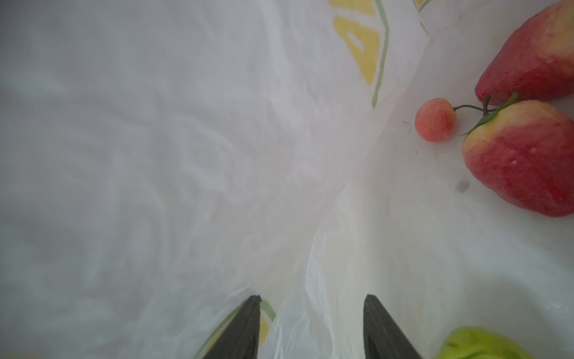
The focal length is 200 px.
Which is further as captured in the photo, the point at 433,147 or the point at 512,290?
the point at 433,147

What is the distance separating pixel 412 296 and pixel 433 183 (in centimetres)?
10.5

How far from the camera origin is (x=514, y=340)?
0.133 metres

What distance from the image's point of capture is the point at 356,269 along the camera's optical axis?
26.1 centimetres

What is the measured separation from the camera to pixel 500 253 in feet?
0.477

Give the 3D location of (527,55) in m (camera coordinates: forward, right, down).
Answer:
(0.131, 0.153, -0.077)

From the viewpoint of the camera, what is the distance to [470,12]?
0.629 feet

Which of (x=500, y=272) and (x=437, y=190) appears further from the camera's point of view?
(x=437, y=190)

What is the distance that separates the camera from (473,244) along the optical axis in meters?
0.160

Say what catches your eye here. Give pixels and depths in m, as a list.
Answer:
- cherry (435, 120): 0.181 m
- pear (478, 345): 0.139 m

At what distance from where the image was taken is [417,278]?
0.194 meters

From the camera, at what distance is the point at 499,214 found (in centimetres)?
14.9

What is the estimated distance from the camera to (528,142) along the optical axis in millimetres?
113

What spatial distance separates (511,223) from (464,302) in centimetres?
6.8

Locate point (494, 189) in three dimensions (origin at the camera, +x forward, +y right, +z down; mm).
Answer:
(133, 133, 5)

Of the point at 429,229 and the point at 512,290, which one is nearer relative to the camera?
the point at 512,290

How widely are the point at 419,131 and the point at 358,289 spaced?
0.188m
